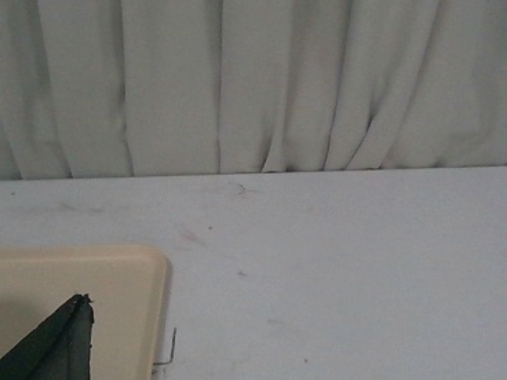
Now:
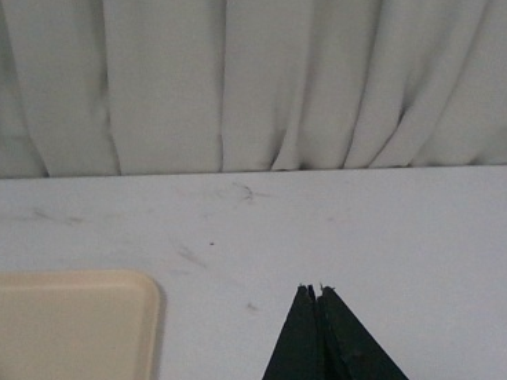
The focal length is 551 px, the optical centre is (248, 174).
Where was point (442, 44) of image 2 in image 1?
[398, 63]
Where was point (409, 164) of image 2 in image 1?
[380, 166]
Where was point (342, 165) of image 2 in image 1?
[322, 168]
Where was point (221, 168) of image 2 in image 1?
[219, 170]
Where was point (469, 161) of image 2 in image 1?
[432, 164]
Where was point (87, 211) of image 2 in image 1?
[106, 204]
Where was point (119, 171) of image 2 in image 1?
[132, 173]
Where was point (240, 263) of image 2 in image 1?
[233, 242]
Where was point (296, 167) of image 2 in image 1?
[283, 169]
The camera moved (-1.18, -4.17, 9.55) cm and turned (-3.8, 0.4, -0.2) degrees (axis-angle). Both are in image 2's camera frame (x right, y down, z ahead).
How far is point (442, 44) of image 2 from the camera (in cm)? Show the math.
In image 1: (398, 63)
Lens distortion: small
Without the rotation = (398, 63) rotated by (3.8, -0.4, 0.2) degrees = (397, 25)
Disparity in x = 397 - 442 = -45 px
Pixels from centre = 397 - 248 = 149 px
Depth = (focal length * move right - pixels from centre * move ahead) / disparity = (551 * (-1.18) - 149 * 9.55) / (-45) = (-650.18 - 1422.95) / (-45) = -2073.13 / (-45) = 46.1 cm
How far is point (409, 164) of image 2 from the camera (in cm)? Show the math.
In image 1: (380, 166)
Lens distortion: small
Without the rotation = (380, 166) rotated by (3.8, -0.4, 0.2) degrees = (376, 130)
Disparity in y = 130 - 164 = -34 px
Pixels from centre = 130 - 174 = -44 px
Depth = (focal length * move down - pixels from centre * move ahead) / disparity = (551 * (-4.17) - (-44) * 9.55) / (-34) = (-2297.67 - (-420.2)) / (-34) = -1877.47 / (-34) = 55.2 cm
